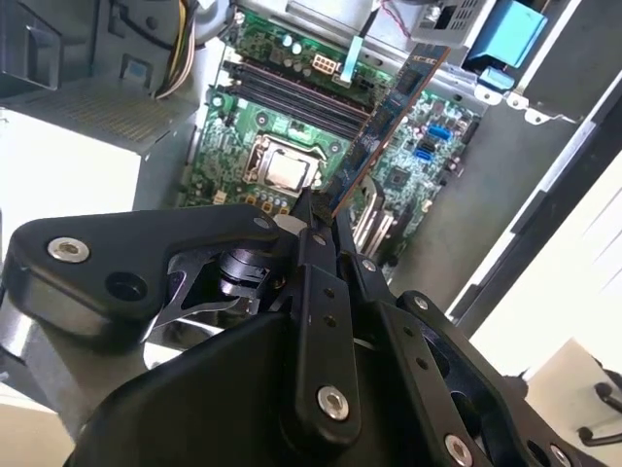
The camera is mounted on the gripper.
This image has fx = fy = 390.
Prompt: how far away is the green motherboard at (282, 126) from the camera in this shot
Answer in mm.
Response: The camera is separated from the green motherboard at (282, 126) by 366 millimetres.

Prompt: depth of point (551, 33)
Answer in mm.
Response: In camera coordinates, point (551, 33) has a depth of 203 millimetres.

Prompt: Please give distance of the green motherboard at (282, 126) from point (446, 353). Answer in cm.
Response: A string stretched from the green motherboard at (282, 126) to point (446, 353) would measure 30.2 centimetres.

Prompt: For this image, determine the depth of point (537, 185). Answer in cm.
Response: The camera sees point (537, 185) at a depth of 23.8 centimetres.

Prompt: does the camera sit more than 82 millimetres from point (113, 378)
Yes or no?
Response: No.

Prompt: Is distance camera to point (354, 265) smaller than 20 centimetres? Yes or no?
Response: Yes.

